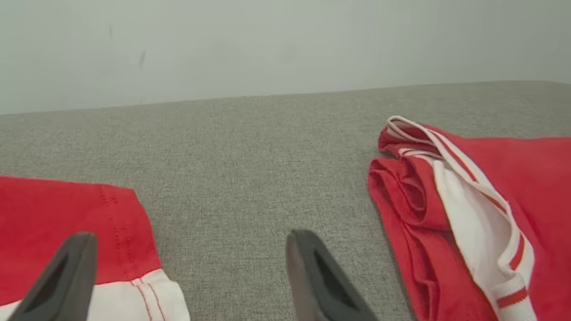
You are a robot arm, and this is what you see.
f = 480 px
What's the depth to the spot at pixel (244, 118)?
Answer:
About 14.8 inches.
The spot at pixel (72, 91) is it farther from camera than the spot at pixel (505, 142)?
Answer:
yes
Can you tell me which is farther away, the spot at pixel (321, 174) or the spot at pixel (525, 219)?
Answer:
The spot at pixel (321, 174) is more distant.
